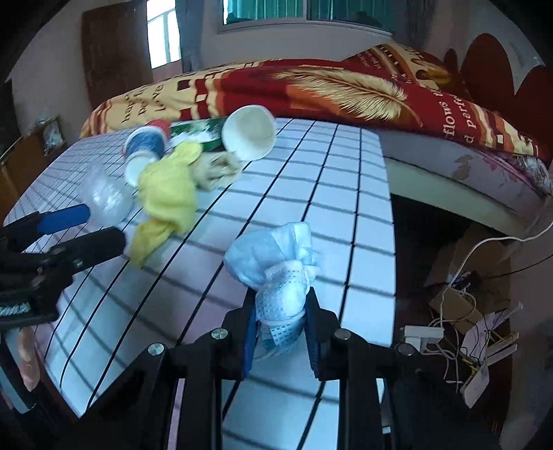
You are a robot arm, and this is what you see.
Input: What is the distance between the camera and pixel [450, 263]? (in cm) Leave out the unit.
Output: 52.7
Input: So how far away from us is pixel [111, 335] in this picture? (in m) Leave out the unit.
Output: 0.111
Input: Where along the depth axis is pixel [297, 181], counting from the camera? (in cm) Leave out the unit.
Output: 22.4
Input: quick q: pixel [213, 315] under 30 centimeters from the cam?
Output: Yep
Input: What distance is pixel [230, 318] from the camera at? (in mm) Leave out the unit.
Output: 89
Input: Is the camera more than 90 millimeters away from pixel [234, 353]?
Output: Nope
